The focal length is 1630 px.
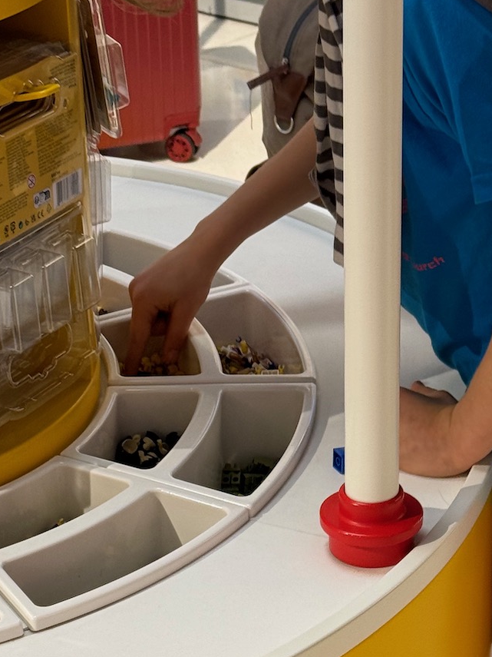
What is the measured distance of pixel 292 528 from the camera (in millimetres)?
1285

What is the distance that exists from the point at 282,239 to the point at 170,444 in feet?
1.28

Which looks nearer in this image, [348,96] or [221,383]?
[348,96]

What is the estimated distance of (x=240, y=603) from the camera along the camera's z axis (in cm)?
119

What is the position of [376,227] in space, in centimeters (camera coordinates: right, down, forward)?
(8, -6, 104)

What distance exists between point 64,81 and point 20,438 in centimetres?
30

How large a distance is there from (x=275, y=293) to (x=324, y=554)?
1.62 ft

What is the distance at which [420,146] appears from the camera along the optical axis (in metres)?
1.29

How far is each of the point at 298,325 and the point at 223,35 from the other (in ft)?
10.7

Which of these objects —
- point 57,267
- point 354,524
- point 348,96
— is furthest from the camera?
point 57,267

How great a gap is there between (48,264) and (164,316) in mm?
232

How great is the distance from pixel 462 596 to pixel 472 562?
3cm

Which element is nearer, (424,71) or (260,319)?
(424,71)

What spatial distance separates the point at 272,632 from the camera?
45.5 inches

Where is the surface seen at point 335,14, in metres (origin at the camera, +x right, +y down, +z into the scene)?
(0.07, -0.24, 1.26)

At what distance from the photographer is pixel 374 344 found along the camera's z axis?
1074 mm

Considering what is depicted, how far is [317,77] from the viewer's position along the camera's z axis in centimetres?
136

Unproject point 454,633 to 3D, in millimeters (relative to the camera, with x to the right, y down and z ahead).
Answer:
(168, 246, 1307)

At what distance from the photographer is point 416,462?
136 centimetres

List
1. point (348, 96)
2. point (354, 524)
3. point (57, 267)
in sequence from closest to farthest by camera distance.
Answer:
point (348, 96), point (354, 524), point (57, 267)

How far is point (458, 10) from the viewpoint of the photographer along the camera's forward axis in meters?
1.16

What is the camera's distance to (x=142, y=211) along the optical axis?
187 cm

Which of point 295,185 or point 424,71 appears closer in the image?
point 424,71
